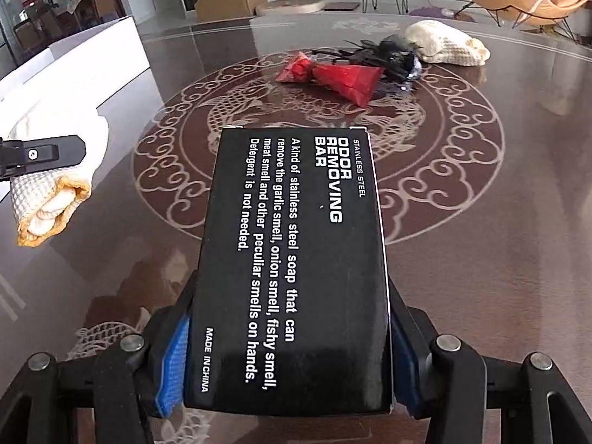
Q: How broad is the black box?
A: roughly 0.056 m
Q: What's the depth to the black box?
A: roughly 0.086 m
